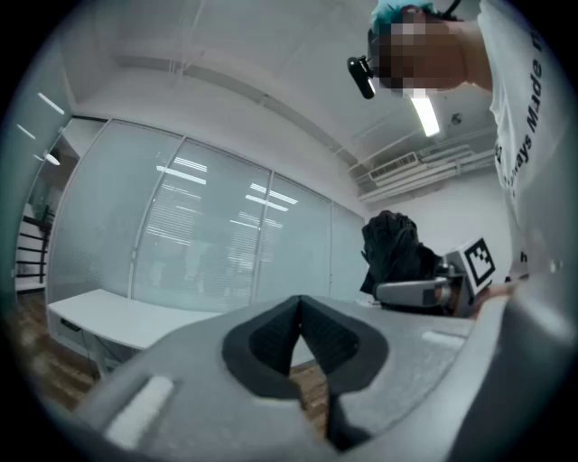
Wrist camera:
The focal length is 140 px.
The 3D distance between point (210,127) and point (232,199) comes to 4 feet.
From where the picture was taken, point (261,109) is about 6 feet away.
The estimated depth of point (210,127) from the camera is 5 feet.
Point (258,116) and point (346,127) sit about 5 feet from each other.
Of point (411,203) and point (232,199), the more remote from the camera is point (411,203).
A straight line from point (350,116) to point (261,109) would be 5 feet long.
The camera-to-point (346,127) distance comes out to 7 feet.
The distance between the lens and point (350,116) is 6 feet.
